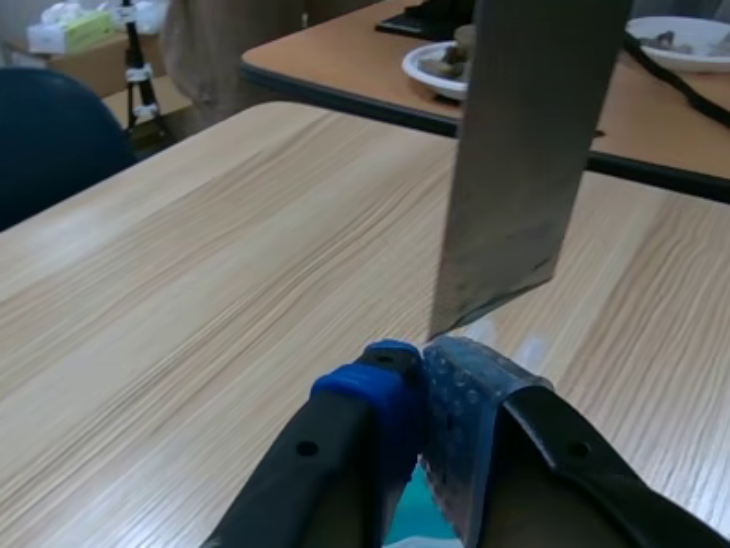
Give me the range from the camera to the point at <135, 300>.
It's roughly 45.6 centimetres from the lens.

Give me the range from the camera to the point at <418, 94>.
It's roughly 75.7 centimetres from the lens.

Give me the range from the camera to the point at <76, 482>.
It's roughly 33.1 centimetres from the lens.

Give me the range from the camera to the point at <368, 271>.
It's roughly 48.7 centimetres from the lens.

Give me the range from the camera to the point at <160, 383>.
It's roughly 39.1 centimetres from the lens.

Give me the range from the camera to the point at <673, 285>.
It's roughly 47.2 centimetres from the lens.

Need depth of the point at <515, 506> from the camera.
Around 9.6 centimetres.

